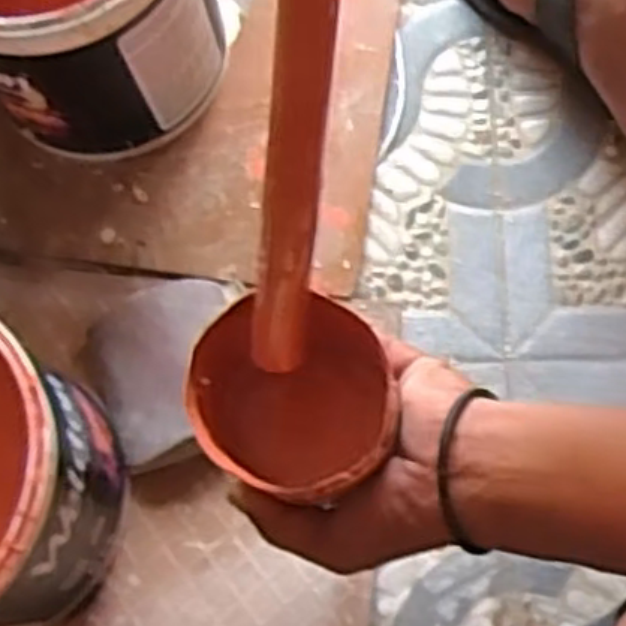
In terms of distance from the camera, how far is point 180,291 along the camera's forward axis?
66.5 centimetres

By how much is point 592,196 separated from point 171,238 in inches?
11.75

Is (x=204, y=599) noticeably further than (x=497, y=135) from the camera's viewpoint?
No

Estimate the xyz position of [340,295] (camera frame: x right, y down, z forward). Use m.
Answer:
(0.019, -0.012, 0.674)

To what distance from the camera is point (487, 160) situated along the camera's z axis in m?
0.699

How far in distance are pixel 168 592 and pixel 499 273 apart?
0.975 ft

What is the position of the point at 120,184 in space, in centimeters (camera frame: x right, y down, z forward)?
(-13.5, -9.1, 70.3)

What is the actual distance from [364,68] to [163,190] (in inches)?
6.69

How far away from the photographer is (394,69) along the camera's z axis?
714 millimetres

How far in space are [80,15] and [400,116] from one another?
0.258 metres

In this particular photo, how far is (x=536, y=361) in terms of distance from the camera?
2.178ft

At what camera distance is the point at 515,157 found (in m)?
0.698

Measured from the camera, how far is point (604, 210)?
68.4cm

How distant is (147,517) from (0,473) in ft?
0.306

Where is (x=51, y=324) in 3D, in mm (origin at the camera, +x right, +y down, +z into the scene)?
(-175, 6, 686)

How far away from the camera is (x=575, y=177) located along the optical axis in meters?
0.691

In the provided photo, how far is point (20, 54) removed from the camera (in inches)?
21.95

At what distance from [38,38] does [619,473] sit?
381 mm

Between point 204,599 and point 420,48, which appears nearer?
point 204,599

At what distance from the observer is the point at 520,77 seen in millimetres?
714
